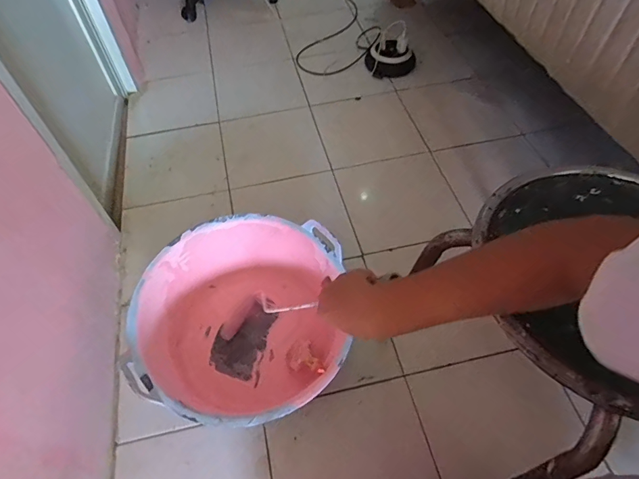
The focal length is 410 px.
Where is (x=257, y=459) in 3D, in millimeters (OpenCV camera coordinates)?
(-118, 414, 787)

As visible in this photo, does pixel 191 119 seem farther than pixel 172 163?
Yes

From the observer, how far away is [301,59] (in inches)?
61.45

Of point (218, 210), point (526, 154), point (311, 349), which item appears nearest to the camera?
point (311, 349)

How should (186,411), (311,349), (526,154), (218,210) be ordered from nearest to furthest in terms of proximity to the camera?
(186,411)
(311,349)
(218,210)
(526,154)

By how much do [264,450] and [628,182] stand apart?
74.7cm

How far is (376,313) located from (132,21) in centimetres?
190.6

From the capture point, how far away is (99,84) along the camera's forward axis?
134.9cm

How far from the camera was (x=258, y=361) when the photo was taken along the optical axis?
89.4 cm

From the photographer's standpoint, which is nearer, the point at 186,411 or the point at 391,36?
the point at 186,411

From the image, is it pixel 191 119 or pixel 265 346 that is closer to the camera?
pixel 265 346

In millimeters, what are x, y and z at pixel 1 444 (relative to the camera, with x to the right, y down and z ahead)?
(-399, 257, 511)

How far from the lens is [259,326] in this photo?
94.5 cm

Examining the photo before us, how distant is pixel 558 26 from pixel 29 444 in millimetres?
1128

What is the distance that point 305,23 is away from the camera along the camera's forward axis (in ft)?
5.675

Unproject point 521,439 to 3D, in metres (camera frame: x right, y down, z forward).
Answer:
(0.380, 0.378, 0.809)

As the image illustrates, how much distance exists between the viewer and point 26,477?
21.63 inches

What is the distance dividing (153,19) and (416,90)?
1.194m

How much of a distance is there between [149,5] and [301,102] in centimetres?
90.9

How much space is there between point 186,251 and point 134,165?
54.5 centimetres

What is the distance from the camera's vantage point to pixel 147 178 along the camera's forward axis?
4.045 ft

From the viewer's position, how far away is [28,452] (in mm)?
558

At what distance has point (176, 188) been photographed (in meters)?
1.199
